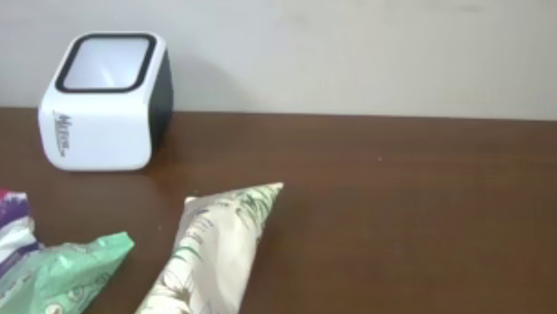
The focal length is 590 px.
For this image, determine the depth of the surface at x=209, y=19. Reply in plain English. Relative to the camera, the surface at x=209, y=19 sits at a depth of 61.3 cm.
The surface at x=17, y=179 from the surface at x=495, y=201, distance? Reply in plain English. A string stretched from the surface at x=17, y=179 to the surface at x=495, y=201 would measure 40.1 cm.
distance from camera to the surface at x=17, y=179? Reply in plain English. The range from the camera to the surface at x=17, y=179 is 54.3 cm.
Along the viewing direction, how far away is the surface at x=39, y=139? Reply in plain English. Seen from the camera, the surface at x=39, y=139 lies at a depth of 61.6 cm.
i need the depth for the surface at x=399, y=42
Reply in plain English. In camera coordinates, the surface at x=399, y=42 has a depth of 58.8 cm.
